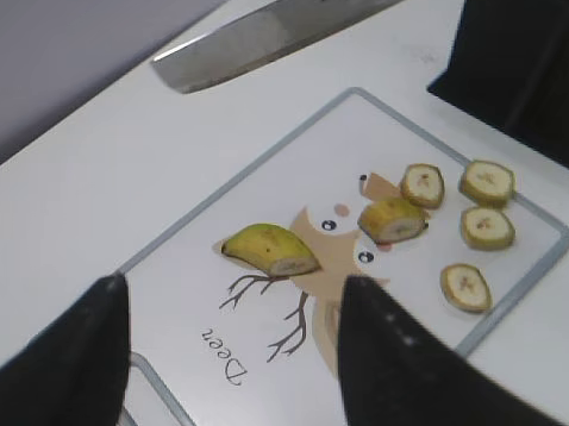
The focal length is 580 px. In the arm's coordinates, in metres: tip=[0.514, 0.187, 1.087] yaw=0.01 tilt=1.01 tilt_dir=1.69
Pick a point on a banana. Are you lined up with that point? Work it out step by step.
Banana: pixel (268, 246)
Spot straight below the gripper: below the image
Error right in the image: about -0.013 m
Error up in the image: about 0.172 m
Image right, in the arm's axes = (cos(yaw), sin(yaw)) = (cos(0.01), sin(0.01)) = (1.000, 0.010)
Image up, in the arm's axes = (-sin(yaw), cos(yaw)) = (-0.010, 1.000)
Move = error right * image right + error up * image up = -0.013 * (1.000, 0.010) + 0.172 * (-0.010, 1.000) = (-0.015, 0.172) m
Goal = tip + move = (0.514, 0.187) + (-0.015, 0.172) = (0.499, 0.359) m
Length of the move = sqrt((-0.015)^2 + 0.172^2) = 0.173 m
Lined up (within 0.02 m)? 0.173 >= 0.02, so no
